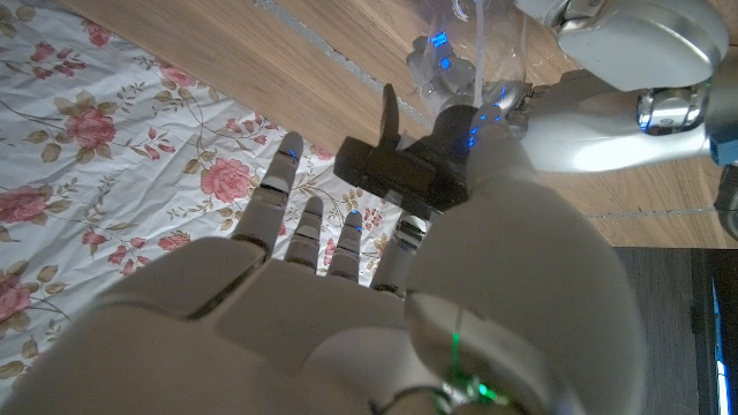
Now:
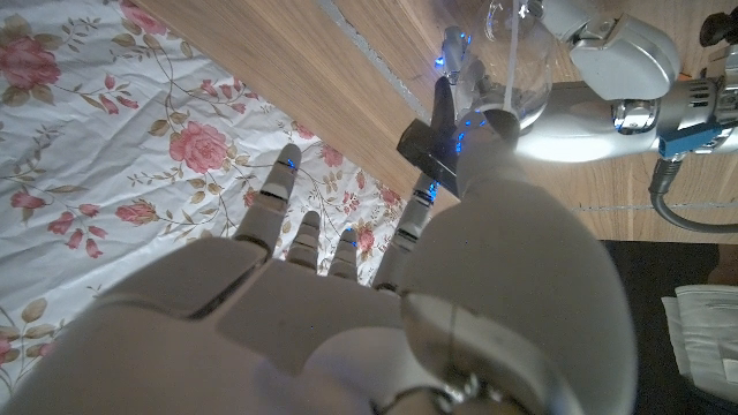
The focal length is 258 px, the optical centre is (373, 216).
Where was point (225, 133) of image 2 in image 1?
[248, 164]
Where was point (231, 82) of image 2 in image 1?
[252, 117]
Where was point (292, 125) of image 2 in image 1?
[311, 149]
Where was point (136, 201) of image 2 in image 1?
[174, 232]
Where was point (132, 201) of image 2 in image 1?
[170, 232]
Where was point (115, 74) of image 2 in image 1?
[156, 126]
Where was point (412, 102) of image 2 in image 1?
[415, 116]
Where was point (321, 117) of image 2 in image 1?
[334, 138]
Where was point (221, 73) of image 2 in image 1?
[244, 110]
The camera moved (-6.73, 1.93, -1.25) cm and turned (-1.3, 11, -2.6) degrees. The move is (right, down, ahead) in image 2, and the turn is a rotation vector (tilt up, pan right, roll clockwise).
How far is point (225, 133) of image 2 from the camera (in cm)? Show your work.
Match in image 1: (248, 164)
Lens distortion: small
Corrected for the turn = (248, 164) rotated by (1.3, -11, 2.6) degrees = (182, 143)
Parallax in x = 182 - 225 = -43 px
Pixels from centre = 182 - 373 = -191 px
Depth = (focal length * move right - pixels from centre * move ahead) / parallax = (258 * (-6.73) - (-191) * (-1.25)) / (-43) = (-1736.34 - 238.75) / (-43) = -1975.09 / (-43) = 45.9 cm
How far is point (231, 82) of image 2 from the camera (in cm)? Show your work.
Match in image 1: (252, 117)
Lens distortion: small, but non-square pixels can throw off triangulation
Depth: about 47.2 cm
